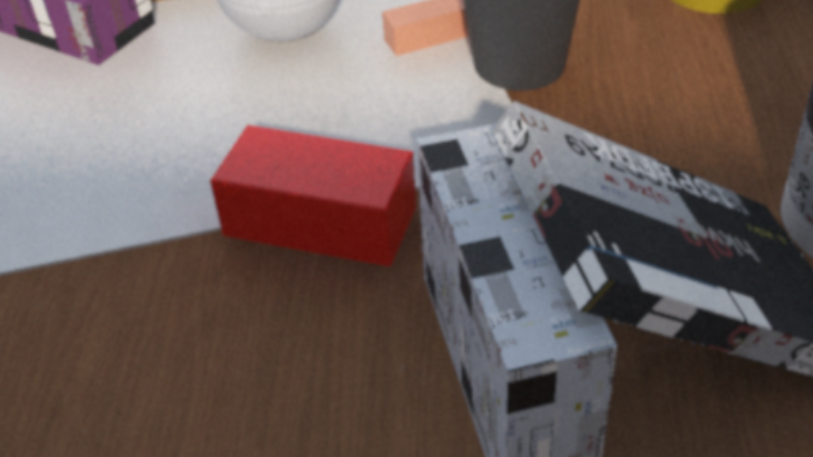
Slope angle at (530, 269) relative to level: 0 deg
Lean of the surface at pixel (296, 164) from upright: 90 deg
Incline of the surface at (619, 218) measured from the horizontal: 35 deg
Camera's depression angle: 44 deg
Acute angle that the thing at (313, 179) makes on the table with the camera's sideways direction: 17 deg
